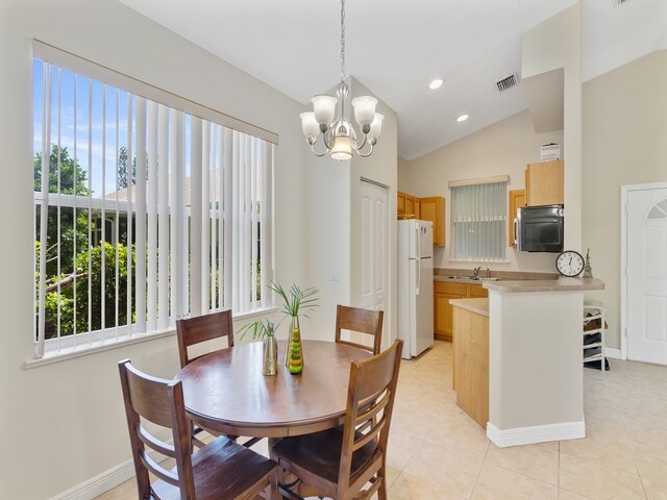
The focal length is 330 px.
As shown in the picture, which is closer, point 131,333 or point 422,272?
point 131,333

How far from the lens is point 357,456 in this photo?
4.84 ft

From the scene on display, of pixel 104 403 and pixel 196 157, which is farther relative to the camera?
pixel 196 157

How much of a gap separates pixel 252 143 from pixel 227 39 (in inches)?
29.9

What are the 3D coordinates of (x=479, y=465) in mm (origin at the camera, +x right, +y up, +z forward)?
(932, -1369, 2115)

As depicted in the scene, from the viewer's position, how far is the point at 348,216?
3137mm

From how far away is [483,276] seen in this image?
16.6 ft

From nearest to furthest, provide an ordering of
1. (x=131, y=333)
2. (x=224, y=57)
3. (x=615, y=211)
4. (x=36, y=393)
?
(x=36, y=393) < (x=131, y=333) < (x=224, y=57) < (x=615, y=211)

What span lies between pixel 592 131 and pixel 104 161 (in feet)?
17.2

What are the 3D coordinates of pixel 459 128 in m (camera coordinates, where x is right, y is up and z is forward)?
(1.86, 1.80, 4.92)

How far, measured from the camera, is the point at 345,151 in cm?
186

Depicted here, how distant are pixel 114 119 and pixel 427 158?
4.69 meters

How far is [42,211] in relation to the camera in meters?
1.65

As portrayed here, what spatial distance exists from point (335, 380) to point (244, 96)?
2.32m

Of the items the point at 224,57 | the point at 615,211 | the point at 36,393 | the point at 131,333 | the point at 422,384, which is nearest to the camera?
the point at 36,393

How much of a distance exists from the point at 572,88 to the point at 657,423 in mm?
2806

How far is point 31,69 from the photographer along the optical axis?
162 cm

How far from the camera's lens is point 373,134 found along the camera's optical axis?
6.48 feet

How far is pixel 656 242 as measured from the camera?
12.7ft

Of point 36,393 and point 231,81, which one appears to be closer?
point 36,393

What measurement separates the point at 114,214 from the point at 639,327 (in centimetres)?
549

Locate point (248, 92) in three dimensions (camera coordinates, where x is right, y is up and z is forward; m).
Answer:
(-0.70, 1.31, 2.75)

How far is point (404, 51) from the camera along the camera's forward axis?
115 inches
